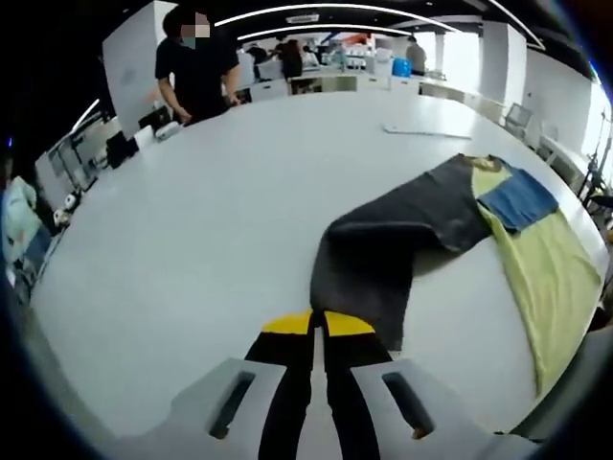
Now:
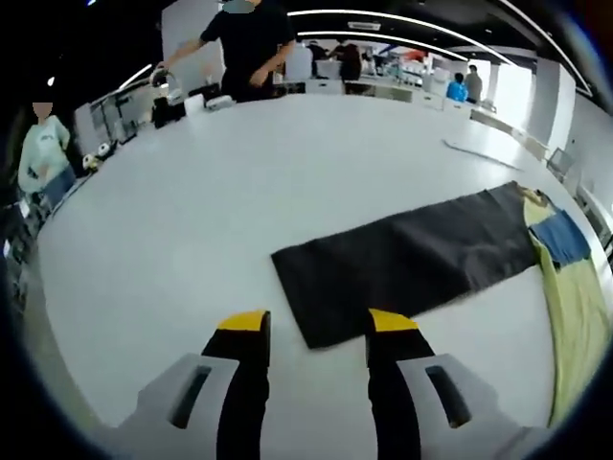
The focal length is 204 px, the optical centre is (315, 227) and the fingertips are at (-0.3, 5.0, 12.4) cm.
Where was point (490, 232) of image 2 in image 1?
[431, 216]
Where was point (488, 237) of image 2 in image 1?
[430, 221]
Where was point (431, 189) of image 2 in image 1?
[376, 178]
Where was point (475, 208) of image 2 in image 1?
[414, 194]
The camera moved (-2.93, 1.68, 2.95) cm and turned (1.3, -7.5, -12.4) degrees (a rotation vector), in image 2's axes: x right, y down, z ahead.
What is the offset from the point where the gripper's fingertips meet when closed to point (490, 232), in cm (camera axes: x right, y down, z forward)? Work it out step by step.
In image 1: (431, 216)
Lens distortion: too large to triangulate
Depth ~ 15.9 cm
Right of the camera ~ 18.8 cm
Down from the camera ~ 0.5 cm
From the fingertips = (right, down, depth) - fingertips = (18.8, 0.5, 15.9) - (-0.3, 5.0, 12.4) = (19.1, -4.5, 3.5) cm
Would the fingertips close on that exact spot? no
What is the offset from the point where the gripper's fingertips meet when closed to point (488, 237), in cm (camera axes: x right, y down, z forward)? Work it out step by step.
In image 1: (430, 221)
Lens distortion: too large to triangulate
Depth ~ 15.7 cm
Right of the camera ~ 18.1 cm
Down from the camera ~ 1.0 cm
From the fingertips = (right, down, depth) - fingertips = (18.1, 1.0, 15.7) - (-0.3, 5.0, 12.4) = (18.4, -4.0, 3.3) cm
Would the fingertips close on that exact spot? no
